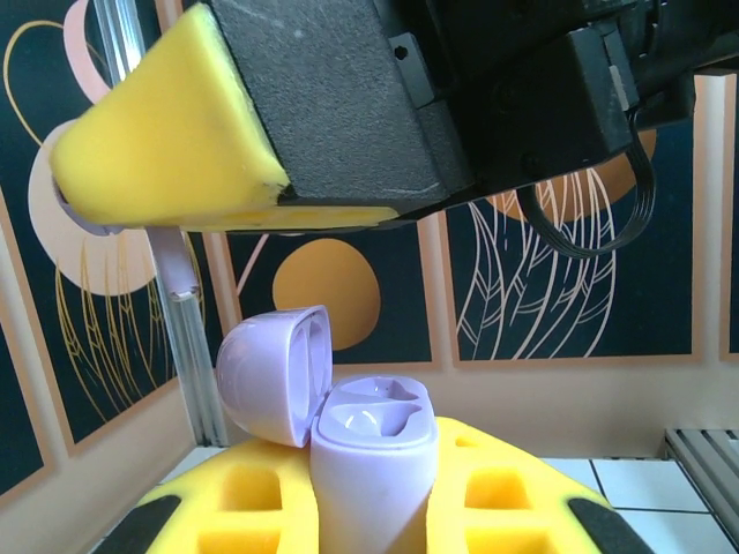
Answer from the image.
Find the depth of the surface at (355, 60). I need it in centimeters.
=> Its depth is about 8.4 cm.
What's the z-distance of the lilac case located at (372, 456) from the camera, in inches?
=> It's roughly 2.5 in from the lens.
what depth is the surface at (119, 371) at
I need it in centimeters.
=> Around 65.4 cm.
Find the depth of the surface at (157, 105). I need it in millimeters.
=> It's 76 mm away.
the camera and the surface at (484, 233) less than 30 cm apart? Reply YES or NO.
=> NO
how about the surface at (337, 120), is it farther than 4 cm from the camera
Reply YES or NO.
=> YES
